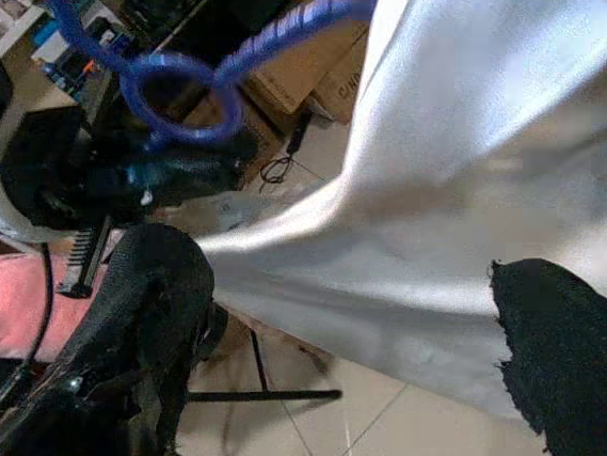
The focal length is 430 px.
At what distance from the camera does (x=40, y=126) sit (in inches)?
7.06

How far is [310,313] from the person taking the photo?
1.147ft

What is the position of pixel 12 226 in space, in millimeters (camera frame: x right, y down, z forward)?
(-125, 0, 187)

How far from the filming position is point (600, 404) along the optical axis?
6.2cm

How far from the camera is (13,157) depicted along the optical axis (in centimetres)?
17.1

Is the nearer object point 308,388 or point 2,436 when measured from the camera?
point 2,436

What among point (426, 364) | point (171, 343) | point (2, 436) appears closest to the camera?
point (2, 436)

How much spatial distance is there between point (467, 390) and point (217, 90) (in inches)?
14.68

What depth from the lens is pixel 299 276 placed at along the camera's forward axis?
0.26m

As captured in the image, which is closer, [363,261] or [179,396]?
[179,396]

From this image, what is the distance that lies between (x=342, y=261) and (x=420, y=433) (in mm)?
776

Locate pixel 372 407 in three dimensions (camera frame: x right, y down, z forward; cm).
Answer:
(15.6, 40.1, 95.2)

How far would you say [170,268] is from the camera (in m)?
0.08

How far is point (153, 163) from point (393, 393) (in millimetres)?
896

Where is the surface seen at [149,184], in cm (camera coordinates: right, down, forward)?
(-6.3, -1.8, 17.7)

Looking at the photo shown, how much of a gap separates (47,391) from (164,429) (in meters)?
0.02

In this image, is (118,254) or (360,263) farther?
(360,263)

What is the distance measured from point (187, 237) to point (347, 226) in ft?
0.38

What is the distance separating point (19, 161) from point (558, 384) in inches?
7.52

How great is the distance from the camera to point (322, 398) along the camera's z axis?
1.04m

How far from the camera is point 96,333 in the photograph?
0.213 ft

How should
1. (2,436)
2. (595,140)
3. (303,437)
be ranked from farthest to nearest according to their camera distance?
(303,437)
(595,140)
(2,436)

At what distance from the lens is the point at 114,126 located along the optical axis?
0.19 m
